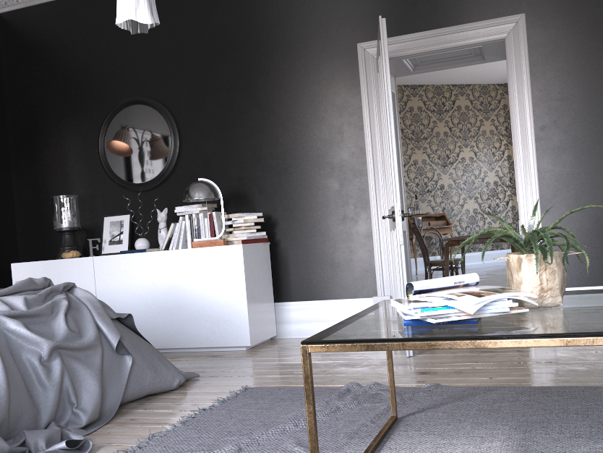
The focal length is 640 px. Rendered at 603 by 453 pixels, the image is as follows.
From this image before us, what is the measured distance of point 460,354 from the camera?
14.3 ft

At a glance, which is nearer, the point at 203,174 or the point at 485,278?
the point at 203,174

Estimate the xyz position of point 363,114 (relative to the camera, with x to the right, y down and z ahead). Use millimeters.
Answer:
(536, -965, 5555)

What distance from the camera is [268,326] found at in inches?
221

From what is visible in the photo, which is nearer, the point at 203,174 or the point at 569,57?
the point at 569,57

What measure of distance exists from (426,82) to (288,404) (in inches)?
427

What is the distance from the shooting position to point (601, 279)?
16.1 ft

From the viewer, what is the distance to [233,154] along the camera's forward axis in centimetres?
602

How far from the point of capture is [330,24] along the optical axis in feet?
18.6

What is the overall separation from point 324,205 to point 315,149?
0.51 meters

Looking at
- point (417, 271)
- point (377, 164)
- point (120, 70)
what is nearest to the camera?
point (377, 164)

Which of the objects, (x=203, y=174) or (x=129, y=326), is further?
(x=203, y=174)

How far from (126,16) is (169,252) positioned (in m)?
2.96

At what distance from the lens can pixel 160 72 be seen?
20.6 ft

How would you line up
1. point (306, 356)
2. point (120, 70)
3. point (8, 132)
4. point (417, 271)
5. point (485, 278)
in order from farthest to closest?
point (417, 271) > point (485, 278) > point (8, 132) > point (120, 70) > point (306, 356)

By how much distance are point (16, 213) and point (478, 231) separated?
9.47 metres

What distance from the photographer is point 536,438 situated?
250 cm

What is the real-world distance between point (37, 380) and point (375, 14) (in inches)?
157

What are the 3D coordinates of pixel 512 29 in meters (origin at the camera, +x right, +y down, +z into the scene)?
(1.70, -1.58, 5.14)

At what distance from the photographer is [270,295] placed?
5722mm

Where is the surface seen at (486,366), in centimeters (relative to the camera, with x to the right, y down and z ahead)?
(115, 87, 391)

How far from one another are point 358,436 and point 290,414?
21.2 inches

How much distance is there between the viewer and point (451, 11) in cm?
531
